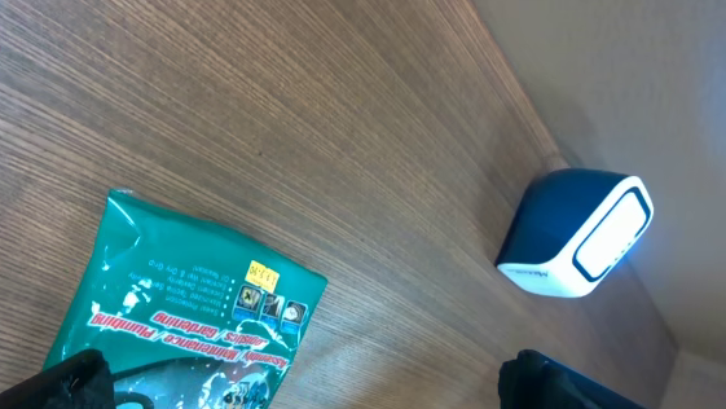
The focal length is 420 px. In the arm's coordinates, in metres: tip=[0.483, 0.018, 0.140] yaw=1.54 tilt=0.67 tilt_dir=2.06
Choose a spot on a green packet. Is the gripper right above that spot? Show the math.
Green packet: pixel (196, 302)
Where the gripper would land: (153, 256)
Offset right in the image: about 0.020 m
Offset up in the image: about -0.026 m
Image right, in the arm's axes = (cos(yaw), sin(yaw)) = (cos(1.54), sin(1.54)) = (0.031, 1.000)
Image up, in the arm's axes = (-sin(yaw), cos(yaw)) = (-1.000, 0.031)
Move = offset right * image right + offset up * image up = 0.020 * (0.031, 1.000) + (-0.026) * (-1.000, 0.031) = (0.027, 0.019) m
Target = tip + move = (0.483, 0.018) + (0.027, 0.019) = (0.510, 0.037) m
Distance to move = sqrt(0.027^2 + 0.019^2) = 0.033 m
Lined up (within 0.02 m)? 0.033 >= 0.02, so no
